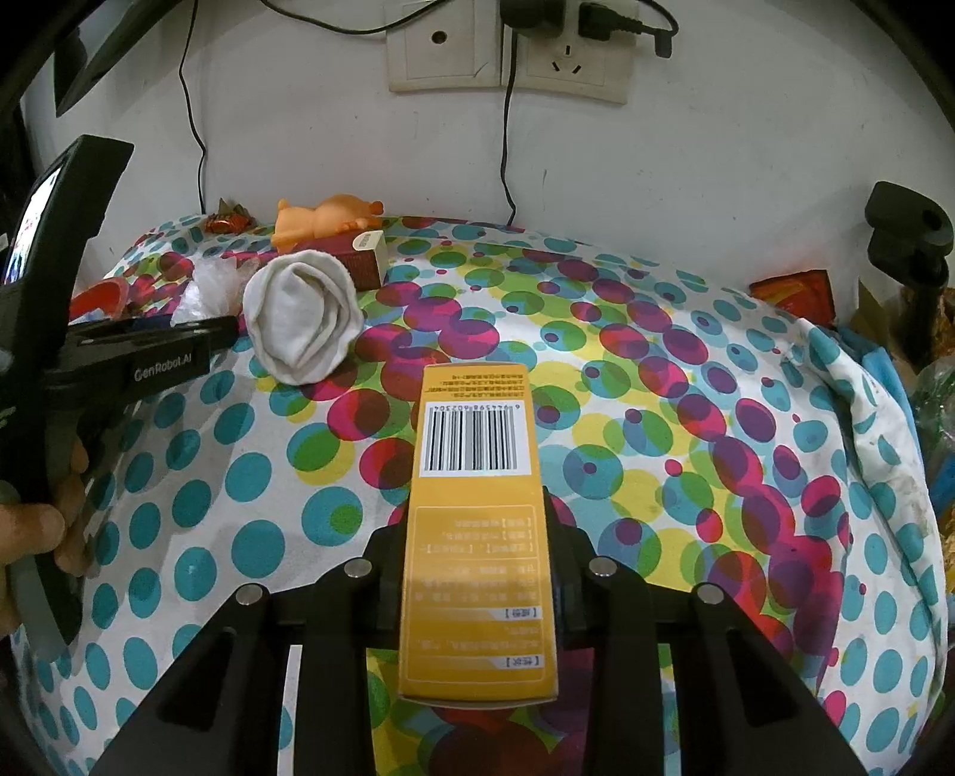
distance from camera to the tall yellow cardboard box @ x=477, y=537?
Somewhere near 7.2 cm.
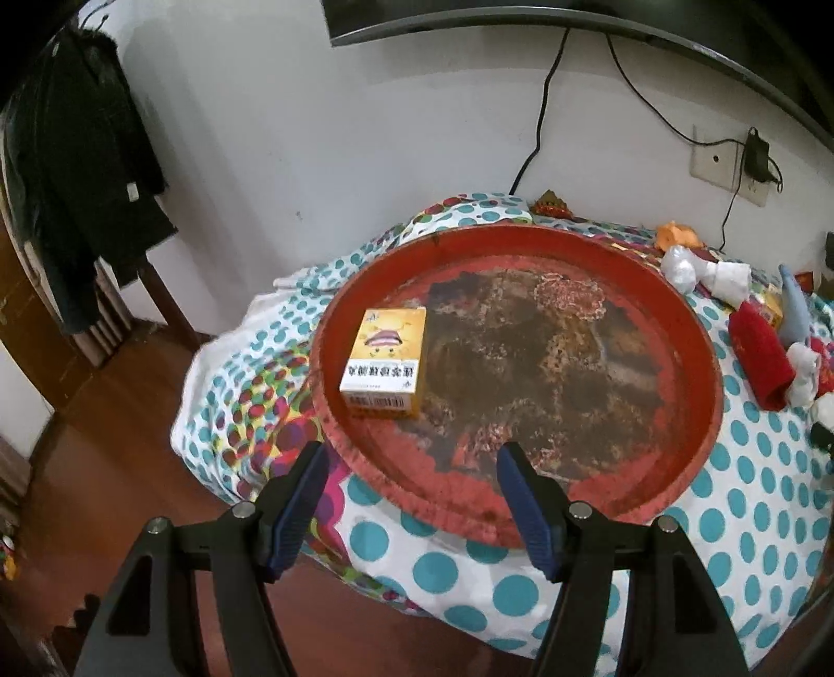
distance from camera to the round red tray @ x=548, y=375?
Somewhere near 22.6 cm.
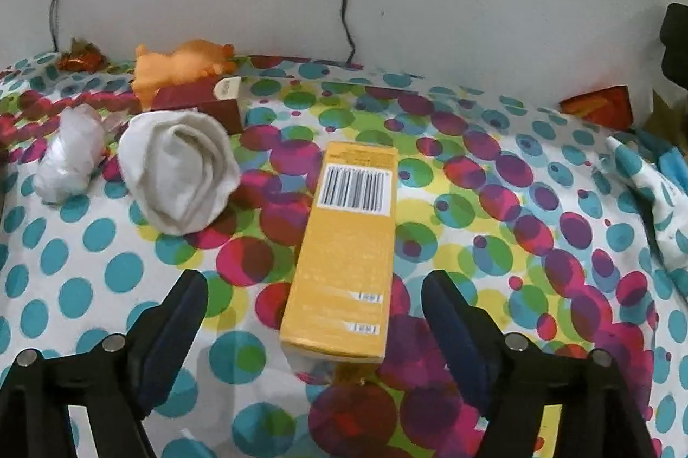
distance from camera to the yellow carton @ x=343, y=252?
Somewhere near 10.2 cm.
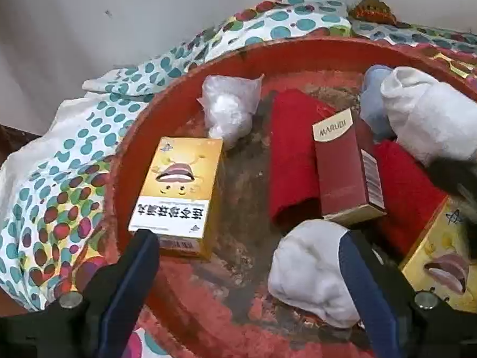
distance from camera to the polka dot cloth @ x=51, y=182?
Somewhere near 41.4 cm.
